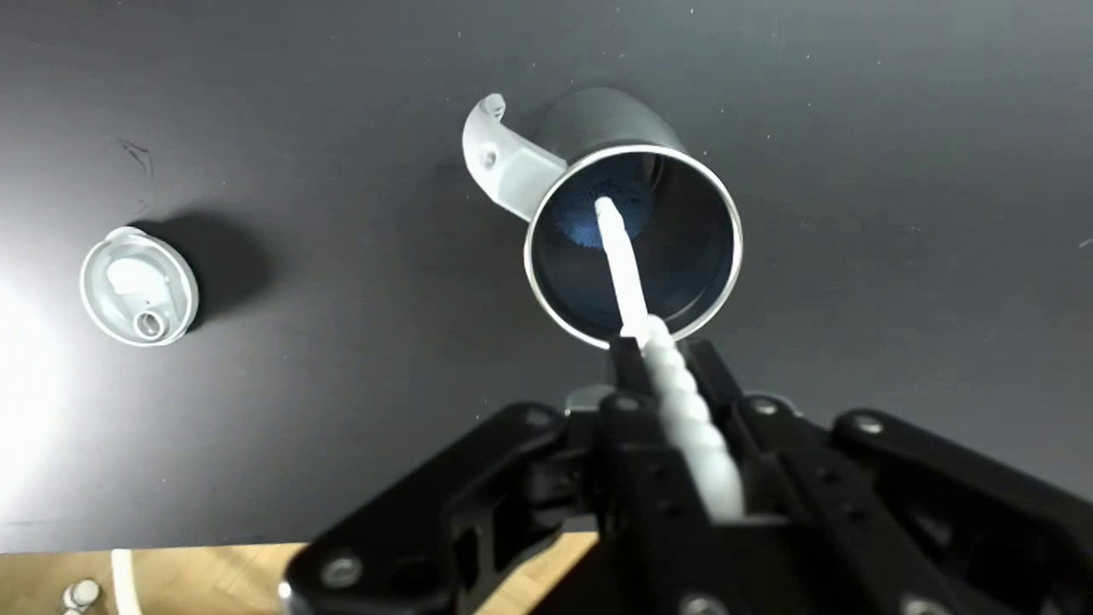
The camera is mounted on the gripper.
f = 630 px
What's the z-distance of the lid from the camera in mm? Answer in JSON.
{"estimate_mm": 489}

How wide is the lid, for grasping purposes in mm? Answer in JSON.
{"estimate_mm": 94}

